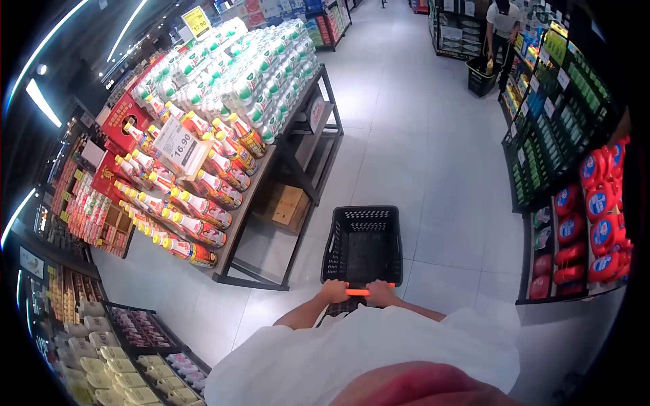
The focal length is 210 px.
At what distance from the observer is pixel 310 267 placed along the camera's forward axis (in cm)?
155.9

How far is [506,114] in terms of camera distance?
1628 millimetres

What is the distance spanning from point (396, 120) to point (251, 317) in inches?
91.82

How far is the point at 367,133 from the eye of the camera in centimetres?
204.4

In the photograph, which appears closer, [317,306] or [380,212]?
[317,306]

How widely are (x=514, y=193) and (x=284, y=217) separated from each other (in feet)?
6.563

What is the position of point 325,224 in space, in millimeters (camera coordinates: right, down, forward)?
(55, 280, 1747)

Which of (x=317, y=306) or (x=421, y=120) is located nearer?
(x=317, y=306)

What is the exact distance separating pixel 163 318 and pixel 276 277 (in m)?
1.868

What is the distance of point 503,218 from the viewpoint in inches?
49.66

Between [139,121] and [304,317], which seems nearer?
[304,317]

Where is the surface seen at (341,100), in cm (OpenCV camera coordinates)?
(27.6, -114.0, 246.9)

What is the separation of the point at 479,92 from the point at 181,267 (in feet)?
13.048

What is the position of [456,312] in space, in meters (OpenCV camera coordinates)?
(1.032, 0.914, 1.132)

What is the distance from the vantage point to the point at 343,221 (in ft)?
4.126

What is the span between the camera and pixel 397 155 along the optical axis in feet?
5.974

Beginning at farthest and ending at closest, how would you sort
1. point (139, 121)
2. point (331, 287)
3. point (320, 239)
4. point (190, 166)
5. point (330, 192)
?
point (330, 192) > point (320, 239) > point (139, 121) > point (190, 166) > point (331, 287)

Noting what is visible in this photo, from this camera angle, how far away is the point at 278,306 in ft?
4.790

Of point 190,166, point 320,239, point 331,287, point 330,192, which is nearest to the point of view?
point 331,287

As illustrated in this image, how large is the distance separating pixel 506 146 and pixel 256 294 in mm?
2788

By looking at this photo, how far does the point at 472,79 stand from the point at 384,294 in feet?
8.806

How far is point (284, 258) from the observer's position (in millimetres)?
1573

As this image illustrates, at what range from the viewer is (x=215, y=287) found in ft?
5.333
